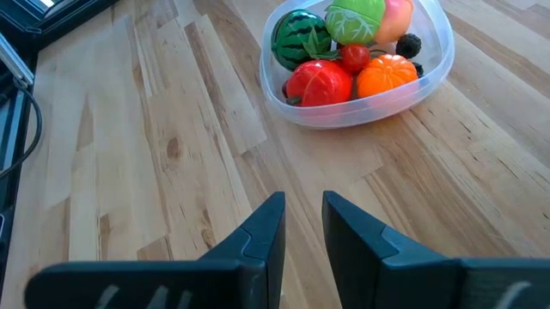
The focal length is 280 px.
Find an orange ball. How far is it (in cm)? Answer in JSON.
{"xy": [386, 75], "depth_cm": 25.5}
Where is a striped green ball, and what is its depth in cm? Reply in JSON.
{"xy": [300, 36], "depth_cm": 27.6}
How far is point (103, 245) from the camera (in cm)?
31.1
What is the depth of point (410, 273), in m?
0.049
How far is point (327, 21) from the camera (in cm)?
26.4
